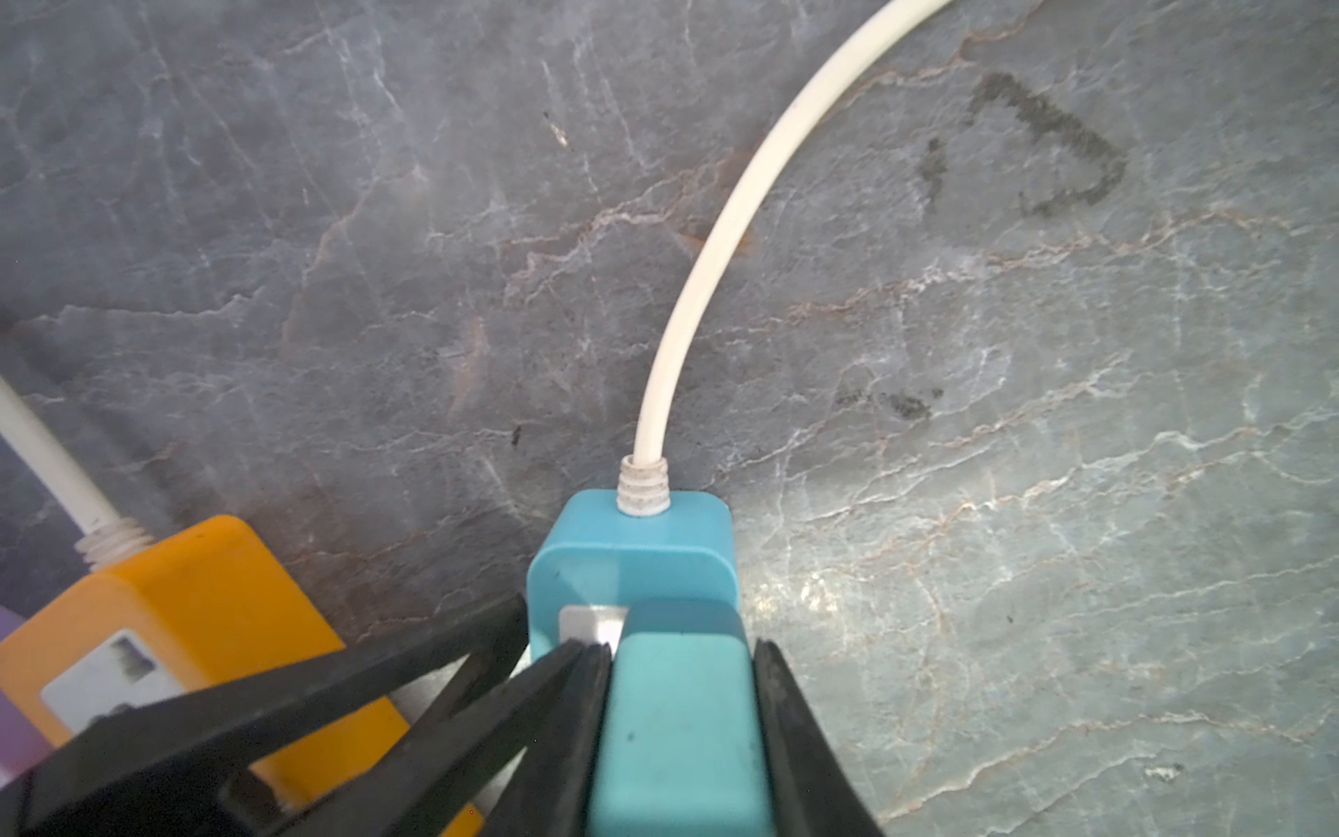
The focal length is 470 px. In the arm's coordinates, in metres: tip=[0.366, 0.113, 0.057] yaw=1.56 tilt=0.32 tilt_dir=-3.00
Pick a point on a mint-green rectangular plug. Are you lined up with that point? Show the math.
Mint-green rectangular plug: at (681, 723)
Where the gripper would land: (671, 672)
Offset right in the image ≈ 0.003 m
Offset up in the image ≈ 0.006 m, after correcting for the viewing angle (in raw pixels, the point is below the landing spot)
Image right, in the arm's axes = (cos(yaw), sin(yaw)) = (cos(1.56), sin(1.56)) = (0.011, 1.000)
Image up, in the arm's axes = (-sin(yaw), cos(yaw)) = (-1.000, 0.011)
Move = offset right × image right + offset up × image up = 0.003 × (0.011, 1.000) + 0.006 × (-1.000, 0.011) = (-0.006, 0.003) m
New position = tip + move = (0.366, 0.113) + (-0.006, 0.003) = (0.360, 0.116) m
Distance to move = √((-0.006)² + 0.003²) = 0.007 m
Lined up (within 0.02 m)? 0.007 < 0.02, so yes
